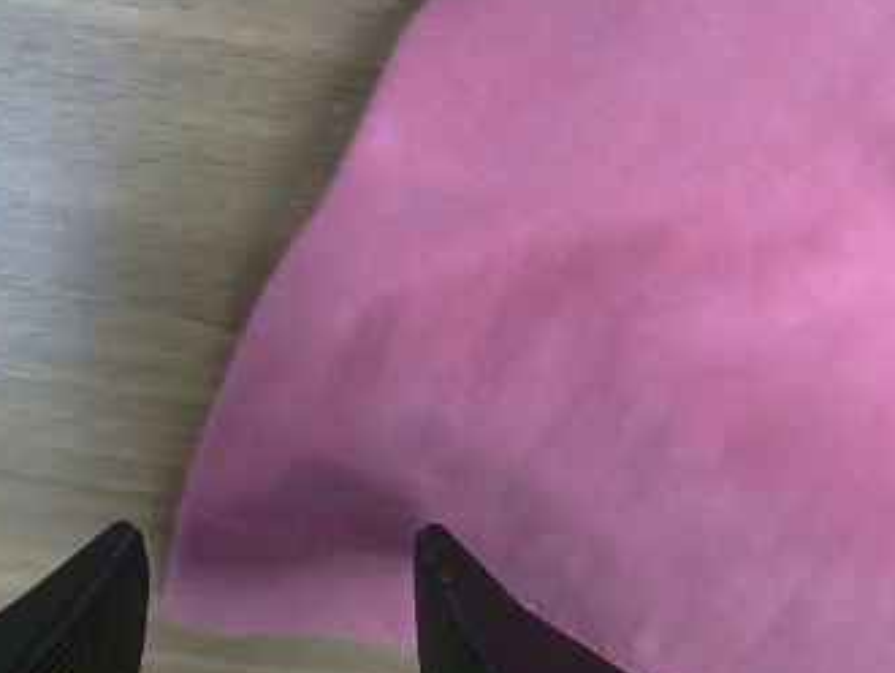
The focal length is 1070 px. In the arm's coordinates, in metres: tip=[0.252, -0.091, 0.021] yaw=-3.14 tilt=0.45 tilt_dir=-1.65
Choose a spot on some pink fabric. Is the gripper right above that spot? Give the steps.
Pink fabric: at (730, 280)
Where the gripper would land: (273, 518)
Error right in the image ≈ 0.063 m
Error up in the image ≈ 0.036 m
Image right, in the arm's axes = (cos(yaw), sin(yaw)) = (cos(-3.14), sin(-3.14)) = (-1.000, -0.002)
Image up, in the arm's axes = (-sin(yaw), cos(yaw)) = (0.002, -1.000)
Move = error right * image right + error up * image up = 0.063 * (-1.000, -0.002) + 0.036 * (0.002, -1.000) = (-0.063, -0.036) m
Goal = tip + move = (0.252, -0.091) + (-0.063, -0.036) = (0.189, -0.127) m
Distance to move = sqrt((-0.063)^2 + (-0.036)^2) = 0.073 m
Lined up (within 0.02 m)? 0.073 >= 0.02, so no
